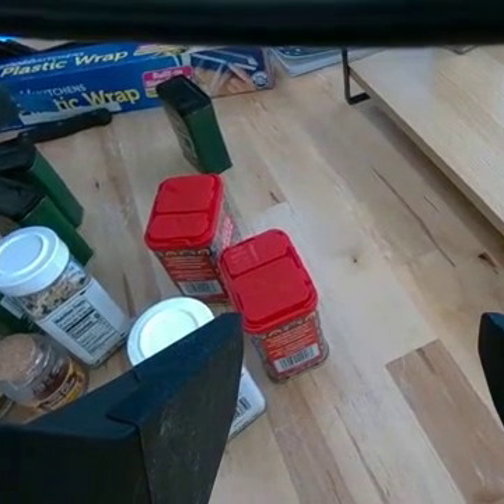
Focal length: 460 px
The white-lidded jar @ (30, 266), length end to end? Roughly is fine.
approx. 0.11 m
